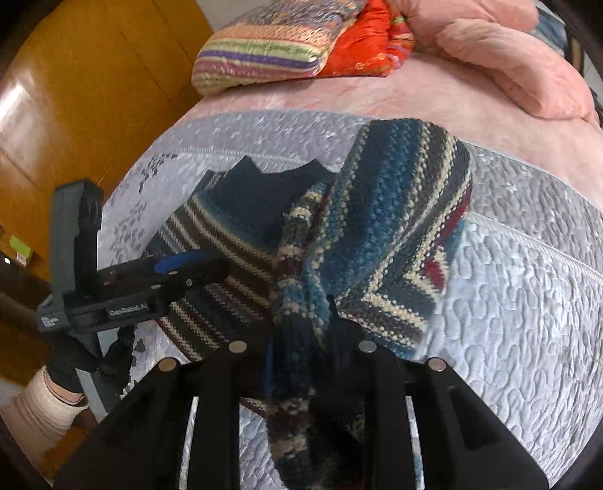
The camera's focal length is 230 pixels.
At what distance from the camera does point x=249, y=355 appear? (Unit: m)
Roughly 0.07 metres
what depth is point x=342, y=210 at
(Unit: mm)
Roughly 125 millimetres
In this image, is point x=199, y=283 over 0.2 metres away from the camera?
No
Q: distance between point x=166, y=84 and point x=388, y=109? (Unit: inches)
Roughly 72 inches
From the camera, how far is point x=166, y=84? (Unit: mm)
Roughly 1231 millimetres
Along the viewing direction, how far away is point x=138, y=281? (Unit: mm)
Roughly 128 millimetres
